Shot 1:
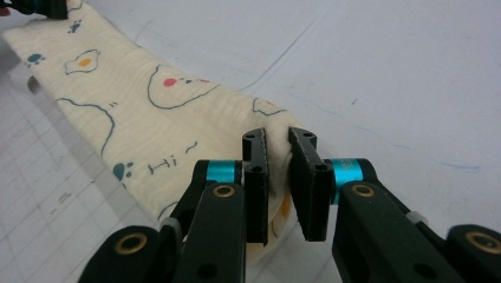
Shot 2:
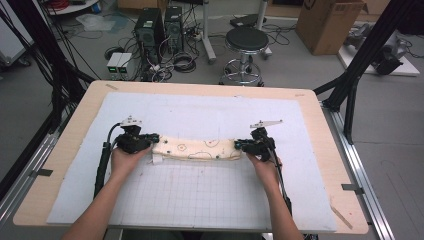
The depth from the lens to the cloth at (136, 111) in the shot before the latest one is one hundred fifty-four millimetres.
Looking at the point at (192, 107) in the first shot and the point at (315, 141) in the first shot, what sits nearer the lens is the point at (315, 141) in the first shot.
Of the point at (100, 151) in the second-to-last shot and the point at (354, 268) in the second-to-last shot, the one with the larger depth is the point at (100, 151) in the second-to-last shot.
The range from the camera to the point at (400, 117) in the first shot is one hundred thirty millimetres.
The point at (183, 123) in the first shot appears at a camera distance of one hundred thirty-two millimetres.
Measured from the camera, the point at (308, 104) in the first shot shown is one hundred forty-eight millimetres away.
